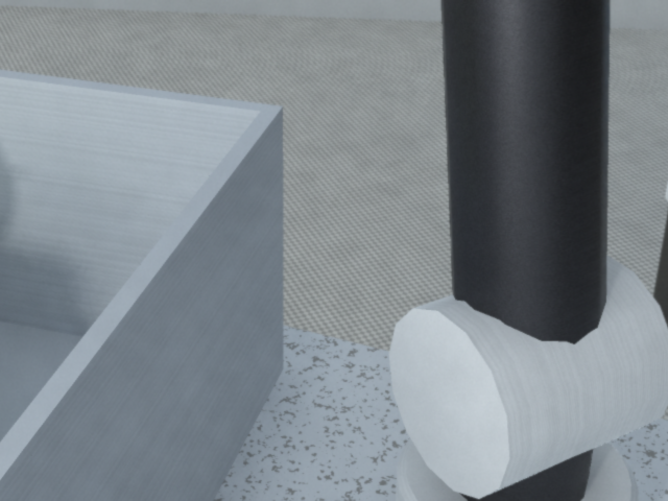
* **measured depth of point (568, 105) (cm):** 51.3
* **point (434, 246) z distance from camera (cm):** 239.4
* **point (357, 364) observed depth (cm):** 76.0
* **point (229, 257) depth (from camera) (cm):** 61.7
